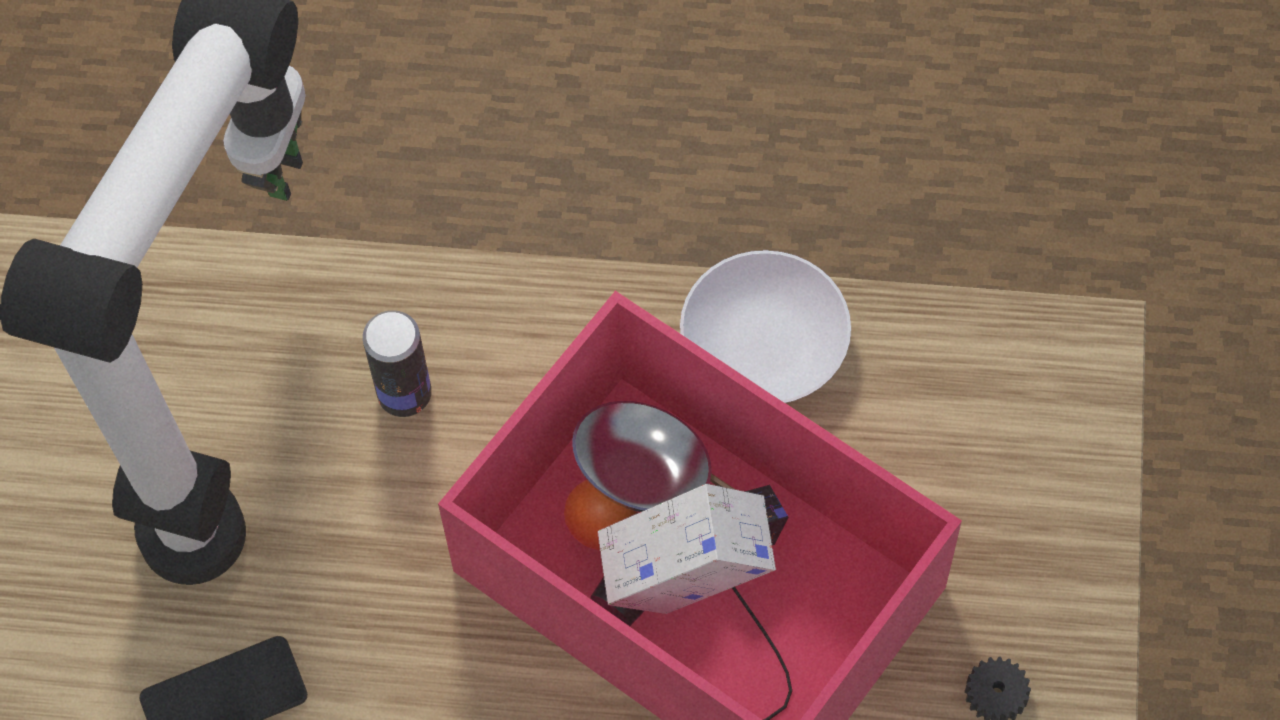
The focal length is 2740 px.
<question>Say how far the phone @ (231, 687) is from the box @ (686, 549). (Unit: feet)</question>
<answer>1.6 ft</answer>
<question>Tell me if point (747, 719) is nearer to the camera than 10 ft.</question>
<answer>yes</answer>
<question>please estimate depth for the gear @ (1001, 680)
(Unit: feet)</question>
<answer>8.2 ft</answer>
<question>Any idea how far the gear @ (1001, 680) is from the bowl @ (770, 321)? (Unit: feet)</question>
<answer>1.4 ft</answer>
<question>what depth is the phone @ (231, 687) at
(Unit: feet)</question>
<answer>8.3 ft</answer>
